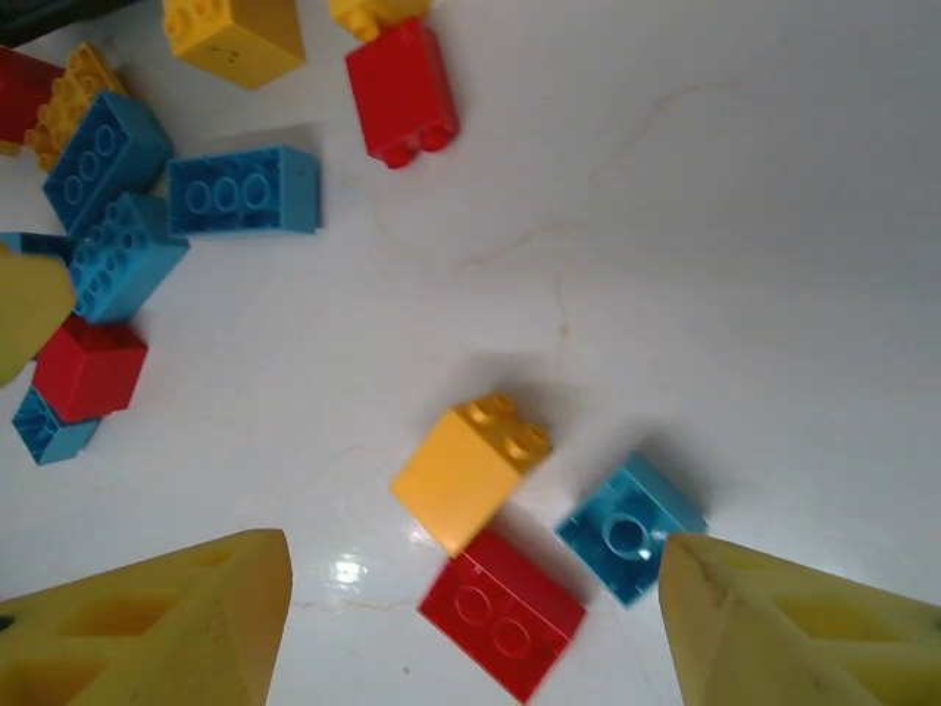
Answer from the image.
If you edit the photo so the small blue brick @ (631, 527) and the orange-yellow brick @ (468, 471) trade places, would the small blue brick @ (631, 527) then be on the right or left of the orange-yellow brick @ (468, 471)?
left
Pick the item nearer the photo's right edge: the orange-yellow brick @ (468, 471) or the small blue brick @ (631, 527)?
the small blue brick
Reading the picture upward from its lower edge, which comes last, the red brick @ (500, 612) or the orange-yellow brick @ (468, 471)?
the orange-yellow brick
